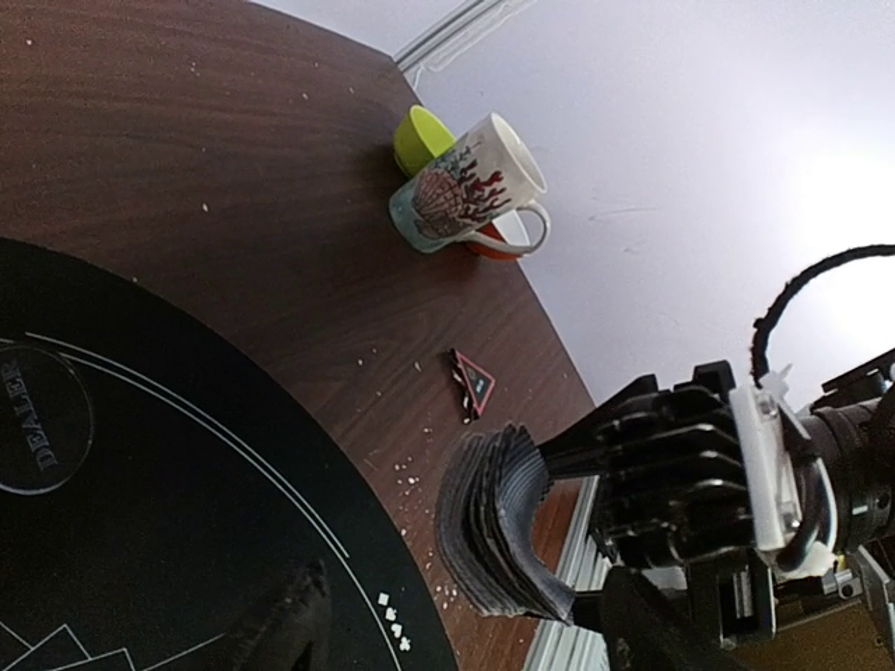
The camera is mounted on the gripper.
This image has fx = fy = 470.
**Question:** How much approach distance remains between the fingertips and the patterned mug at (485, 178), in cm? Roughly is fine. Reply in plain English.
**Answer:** Counting only the direction the gripper points, the patterned mug at (485, 178) is ahead of the jaw tips by 36 centimeters.

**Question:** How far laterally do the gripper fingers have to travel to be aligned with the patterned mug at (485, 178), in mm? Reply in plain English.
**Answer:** Lining my fingers up with the patterned mug at (485, 178) takes a sideways move of 15 millimeters right.

